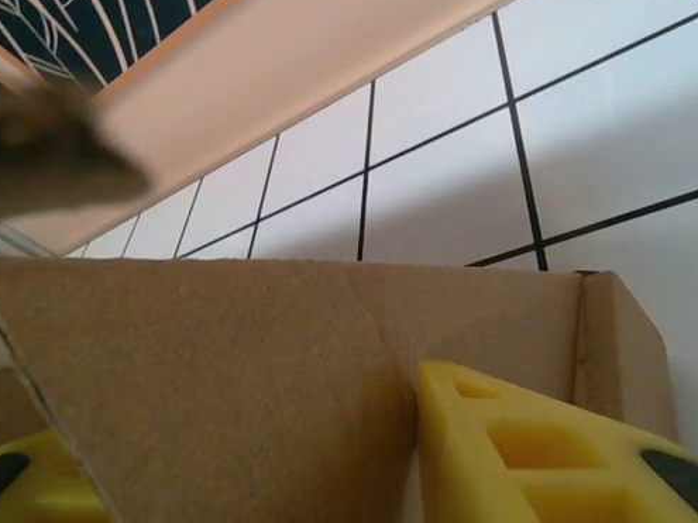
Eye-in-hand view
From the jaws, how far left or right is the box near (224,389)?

Left by 1.2 centimeters.

